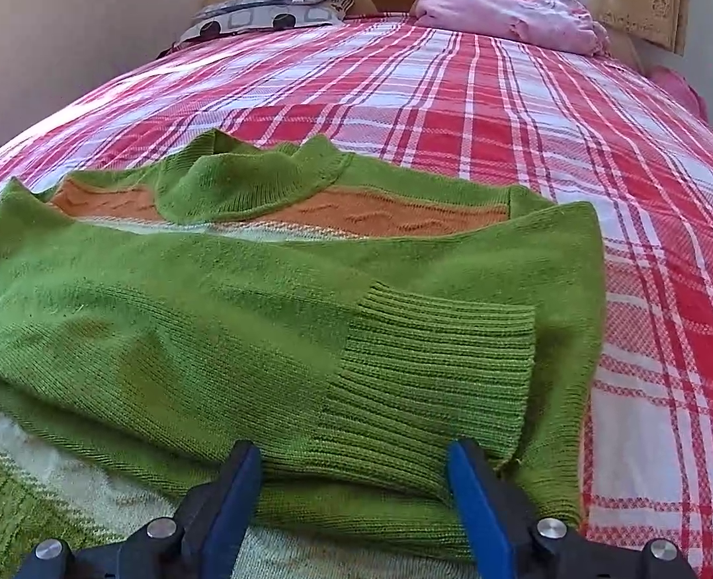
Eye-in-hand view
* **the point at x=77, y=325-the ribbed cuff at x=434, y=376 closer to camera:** The ribbed cuff at x=434, y=376
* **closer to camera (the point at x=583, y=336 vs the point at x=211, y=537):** The point at x=211, y=537
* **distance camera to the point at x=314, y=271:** 15.5 cm
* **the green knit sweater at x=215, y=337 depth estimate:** 12.9 cm
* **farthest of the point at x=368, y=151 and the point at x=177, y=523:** The point at x=368, y=151
